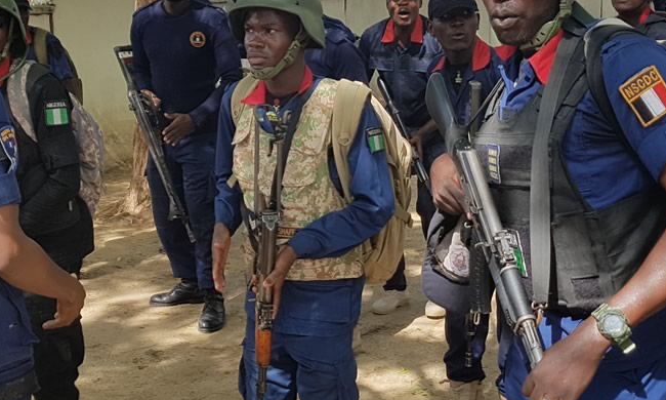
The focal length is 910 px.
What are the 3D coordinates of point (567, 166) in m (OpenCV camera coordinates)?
(0.52, -0.07, 1.99)

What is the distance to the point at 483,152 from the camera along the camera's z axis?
2.19 m

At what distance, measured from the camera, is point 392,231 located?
319 cm

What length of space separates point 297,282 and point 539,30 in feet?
4.32

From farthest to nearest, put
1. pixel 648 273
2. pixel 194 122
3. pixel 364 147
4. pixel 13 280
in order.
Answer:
pixel 194 122 → pixel 364 147 → pixel 13 280 → pixel 648 273

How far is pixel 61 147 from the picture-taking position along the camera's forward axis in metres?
3.49

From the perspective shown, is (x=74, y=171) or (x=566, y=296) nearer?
(x=566, y=296)

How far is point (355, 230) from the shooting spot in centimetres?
300

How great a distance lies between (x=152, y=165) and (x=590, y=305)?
435cm

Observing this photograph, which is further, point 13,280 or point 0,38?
point 0,38

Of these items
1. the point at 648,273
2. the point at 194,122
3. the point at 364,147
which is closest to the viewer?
the point at 648,273

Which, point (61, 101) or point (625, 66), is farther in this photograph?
point (61, 101)

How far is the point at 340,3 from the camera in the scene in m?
11.4

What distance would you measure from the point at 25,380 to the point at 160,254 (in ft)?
15.1

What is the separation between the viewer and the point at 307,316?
3.03 m

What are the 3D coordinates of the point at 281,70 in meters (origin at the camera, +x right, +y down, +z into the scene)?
(-0.18, -0.45, 3.11)

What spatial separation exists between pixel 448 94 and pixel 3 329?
4.65ft

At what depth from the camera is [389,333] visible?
555cm

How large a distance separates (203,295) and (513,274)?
14.1 feet

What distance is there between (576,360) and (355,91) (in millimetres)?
1513

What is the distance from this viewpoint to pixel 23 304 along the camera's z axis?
271cm

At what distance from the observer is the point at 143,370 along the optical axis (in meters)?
5.14

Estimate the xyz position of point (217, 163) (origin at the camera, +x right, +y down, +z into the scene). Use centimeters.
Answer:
(-44, -14, 347)
